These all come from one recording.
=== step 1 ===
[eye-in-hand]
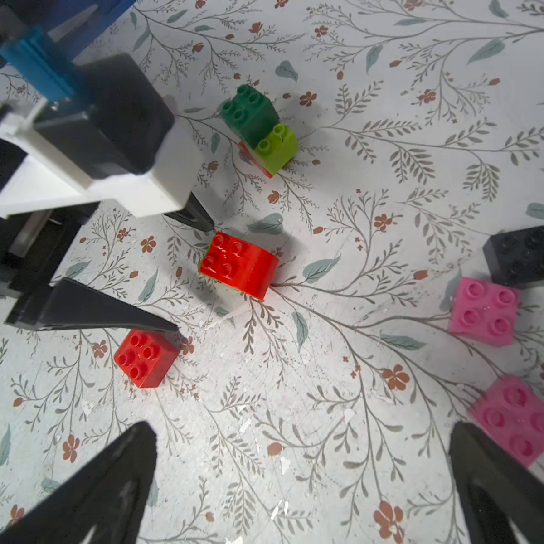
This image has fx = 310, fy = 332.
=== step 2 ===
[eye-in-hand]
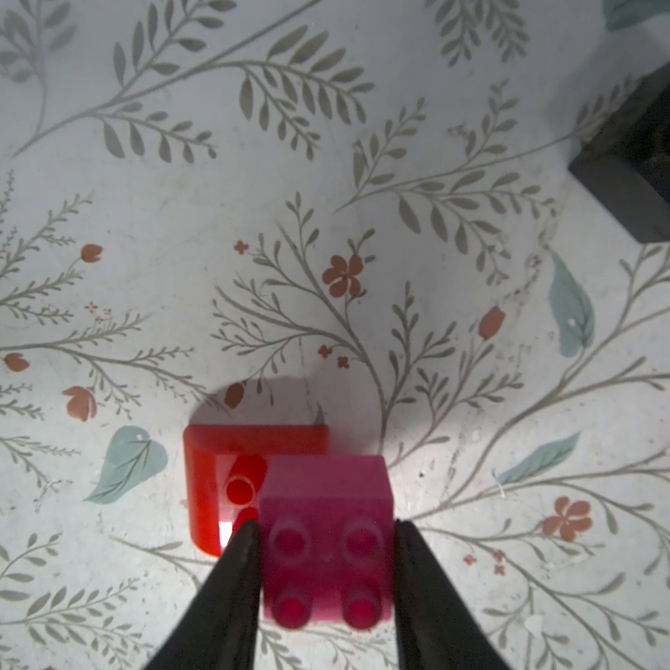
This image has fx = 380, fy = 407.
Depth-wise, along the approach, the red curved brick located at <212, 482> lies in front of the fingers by 21 millimetres.
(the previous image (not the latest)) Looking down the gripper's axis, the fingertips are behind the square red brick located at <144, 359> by 115 millimetres.
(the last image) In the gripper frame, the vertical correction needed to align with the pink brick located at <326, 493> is 17 millimetres up.
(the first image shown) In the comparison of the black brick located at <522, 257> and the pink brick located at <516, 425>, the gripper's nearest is the pink brick.
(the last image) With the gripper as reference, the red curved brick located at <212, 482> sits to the left.
